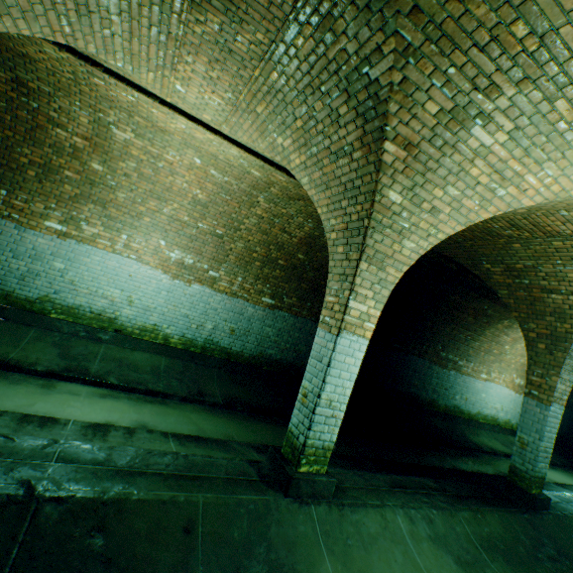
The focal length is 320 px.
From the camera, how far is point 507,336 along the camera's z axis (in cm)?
1221

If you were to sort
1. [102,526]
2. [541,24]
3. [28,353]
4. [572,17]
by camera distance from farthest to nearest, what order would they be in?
[28,353], [102,526], [541,24], [572,17]

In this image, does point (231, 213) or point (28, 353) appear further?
point (231, 213)

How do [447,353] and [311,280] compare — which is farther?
[447,353]

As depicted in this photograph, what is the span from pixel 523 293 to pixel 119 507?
7.17 metres

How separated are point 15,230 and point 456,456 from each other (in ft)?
40.4

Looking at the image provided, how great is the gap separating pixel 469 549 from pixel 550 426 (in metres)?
3.21

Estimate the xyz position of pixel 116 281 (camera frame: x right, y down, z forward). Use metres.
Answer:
(-3.78, -0.14, 7.19)

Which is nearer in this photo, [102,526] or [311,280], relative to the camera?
[102,526]

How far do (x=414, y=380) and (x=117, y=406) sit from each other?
949 centimetres

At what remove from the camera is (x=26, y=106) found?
5698mm

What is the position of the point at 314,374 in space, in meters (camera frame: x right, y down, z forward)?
(0.35, 1.06, 3.89)

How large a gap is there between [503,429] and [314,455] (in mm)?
13852

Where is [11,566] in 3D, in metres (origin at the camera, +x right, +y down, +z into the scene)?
(-1.74, 1.77, 2.12)

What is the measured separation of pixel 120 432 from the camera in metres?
4.36

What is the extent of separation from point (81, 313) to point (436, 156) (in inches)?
288

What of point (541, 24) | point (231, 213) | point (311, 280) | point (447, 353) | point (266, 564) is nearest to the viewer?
point (541, 24)

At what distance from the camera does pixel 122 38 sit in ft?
11.6

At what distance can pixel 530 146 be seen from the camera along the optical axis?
3.01 m

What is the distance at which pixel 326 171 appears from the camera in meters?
3.95

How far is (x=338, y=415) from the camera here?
3.82 metres

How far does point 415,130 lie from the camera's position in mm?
2938

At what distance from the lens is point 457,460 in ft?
29.2
